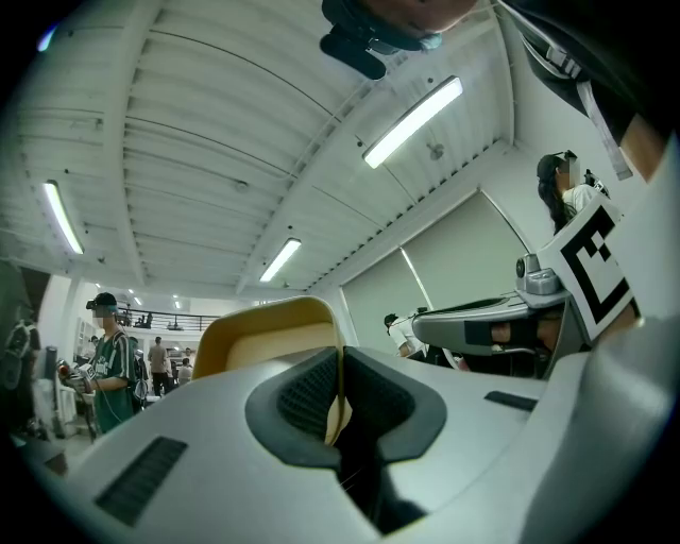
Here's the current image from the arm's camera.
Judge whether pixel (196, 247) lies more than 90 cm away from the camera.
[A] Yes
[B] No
[A] Yes
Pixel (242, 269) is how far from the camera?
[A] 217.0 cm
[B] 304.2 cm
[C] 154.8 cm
[B] 304.2 cm
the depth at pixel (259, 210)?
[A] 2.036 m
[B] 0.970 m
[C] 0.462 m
[A] 2.036 m
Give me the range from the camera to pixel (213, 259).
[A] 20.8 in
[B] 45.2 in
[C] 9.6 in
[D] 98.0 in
[D] 98.0 in
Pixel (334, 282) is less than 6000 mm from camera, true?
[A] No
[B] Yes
[B] Yes
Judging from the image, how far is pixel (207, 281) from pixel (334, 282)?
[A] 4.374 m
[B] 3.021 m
[B] 3.021 m
